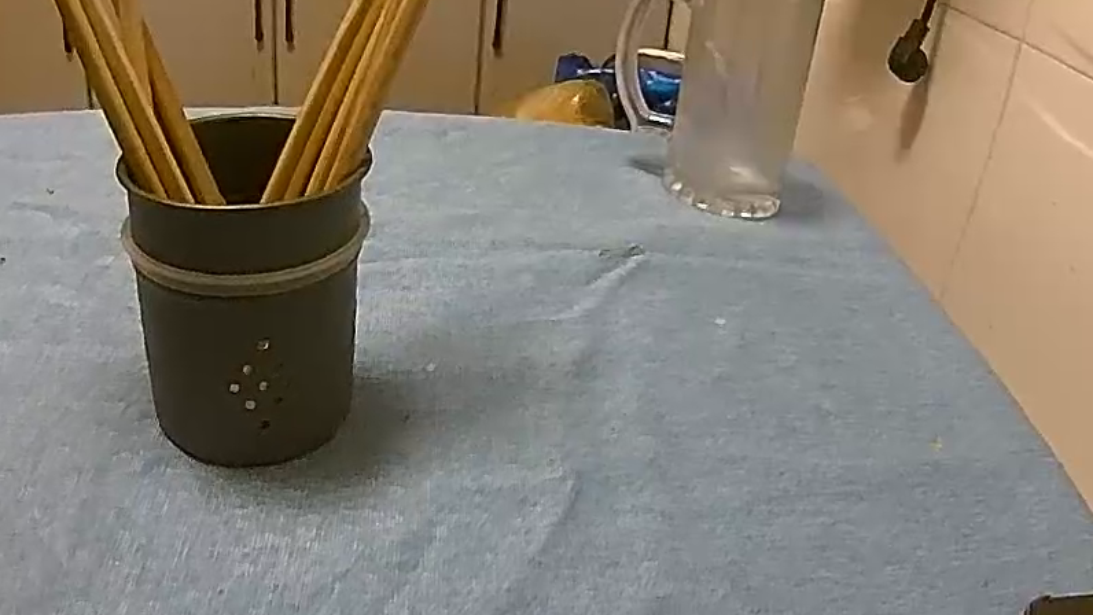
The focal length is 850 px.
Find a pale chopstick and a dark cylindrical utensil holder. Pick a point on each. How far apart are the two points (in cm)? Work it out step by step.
Pale chopstick: at (173, 122), depth ≈ 25.3 cm
Dark cylindrical utensil holder: at (249, 295), depth ≈ 24.4 cm
Gap in the image plane ≈ 6.7 cm
Depth gap = 25.3 - 24.4 = 0.9 cm
Distance = √(gap in the image plane² + depth gap²) = √(6.7² + 0.9²) = 6.8 cm
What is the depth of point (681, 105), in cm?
48.9
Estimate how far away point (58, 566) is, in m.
0.243
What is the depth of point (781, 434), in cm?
32.4
